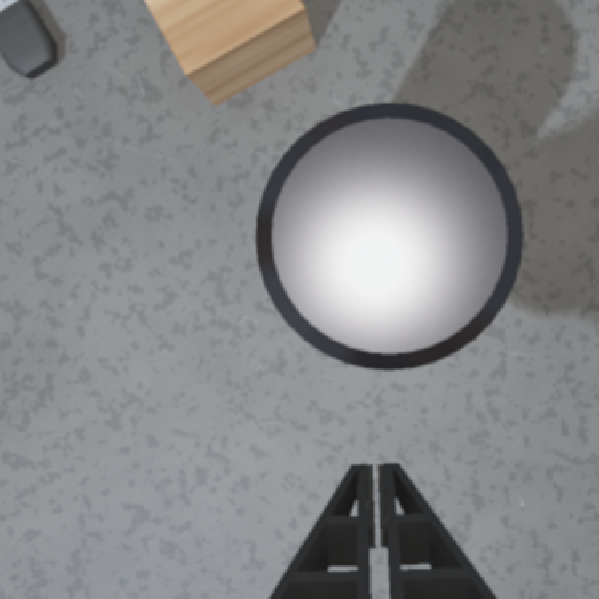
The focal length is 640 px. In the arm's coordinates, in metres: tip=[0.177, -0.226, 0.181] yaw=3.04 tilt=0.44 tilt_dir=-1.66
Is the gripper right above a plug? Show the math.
Plug: pixel (20, 34)
Where the gripper would land: (374, 389)
Offset right in the picture: about -0.131 m
Offset up in the picture: about 0.145 m
Picture right, in the arm's axes = (cos(yaw), sin(yaw)) = (cos(3.04), sin(3.04)) = (-0.995, 0.101)
Picture up, in the arm's axes = (-sin(yaw), cos(yaw)) = (-0.101, -0.995)
Move = offset right * picture right + offset up * picture up = -0.131 * (-0.995, 0.101) + 0.145 * (-0.101, -0.995) = (0.116, -0.158) m
Goal = tip + move = (0.177, -0.226) + (0.116, -0.158) = (0.293, -0.384) m
Length of the move = sqrt(0.116^2 + (-0.158)^2) = 0.196 m
Lined up (within 0.02 m)? 0.196 >= 0.02, so no
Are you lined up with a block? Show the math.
Block: pixel (231, 32)
Where the gripper would land: (374, 389)
Offset right in the picture: about -0.041 m
Offset up in the picture: about 0.129 m
Picture right, in the arm's axes = (cos(yaw), sin(yaw)) = (cos(3.04), sin(3.04)) = (-0.995, 0.101)
Picture up, in the arm's axes = (-sin(yaw), cos(yaw)) = (-0.101, -0.995)
Move = offset right * picture right + offset up * picture up = -0.041 * (-0.995, 0.101) + 0.129 * (-0.101, -0.995) = (0.028, -0.132) m
Goal = tip + move = (0.177, -0.226) + (0.028, -0.132) = (0.205, -0.358) m
Length of the move = sqrt(0.028^2 + (-0.132)^2) = 0.135 m
Lined up (within 0.02 m)? 0.135 >= 0.02, so no
